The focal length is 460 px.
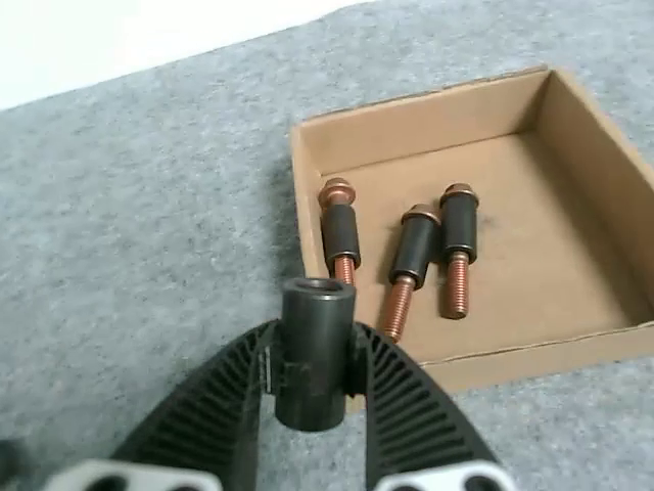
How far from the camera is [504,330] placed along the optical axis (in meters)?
0.203

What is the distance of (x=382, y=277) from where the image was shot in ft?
0.755

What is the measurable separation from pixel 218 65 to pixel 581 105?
285mm

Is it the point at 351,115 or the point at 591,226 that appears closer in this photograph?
the point at 591,226

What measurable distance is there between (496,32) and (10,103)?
1.346ft

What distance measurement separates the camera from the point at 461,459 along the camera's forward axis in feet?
0.260

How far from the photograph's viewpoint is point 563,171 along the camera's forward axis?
0.258 meters

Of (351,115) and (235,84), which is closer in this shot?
(351,115)

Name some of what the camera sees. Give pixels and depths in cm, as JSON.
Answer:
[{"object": "short black cylindrical sleeve", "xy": [316, 308], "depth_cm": 11.4}]

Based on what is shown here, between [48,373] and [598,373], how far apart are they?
0.817 feet

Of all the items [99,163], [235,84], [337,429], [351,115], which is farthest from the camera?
[235,84]

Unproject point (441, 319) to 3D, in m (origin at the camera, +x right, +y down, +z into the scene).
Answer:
(0.047, 0.034, 0.211)

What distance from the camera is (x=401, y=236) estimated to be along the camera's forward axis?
0.232 metres

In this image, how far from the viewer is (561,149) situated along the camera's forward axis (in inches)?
10.21

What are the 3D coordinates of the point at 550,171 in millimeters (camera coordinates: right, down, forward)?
(118, -42, 260)

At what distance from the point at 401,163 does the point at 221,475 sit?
23.0 centimetres

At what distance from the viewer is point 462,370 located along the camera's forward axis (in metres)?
0.175

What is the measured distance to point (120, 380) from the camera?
0.712 ft
